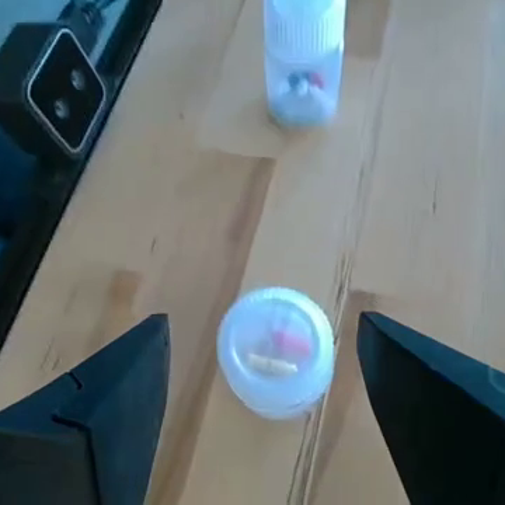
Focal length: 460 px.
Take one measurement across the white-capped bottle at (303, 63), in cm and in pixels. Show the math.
Real span ≈ 3.2 cm
Endpoints: (265, 63), (341, 63)
Span in pixels = 341 - 265 = 76 px
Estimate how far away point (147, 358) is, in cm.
8.3
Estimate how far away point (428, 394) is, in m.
0.077
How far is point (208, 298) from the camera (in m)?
0.193
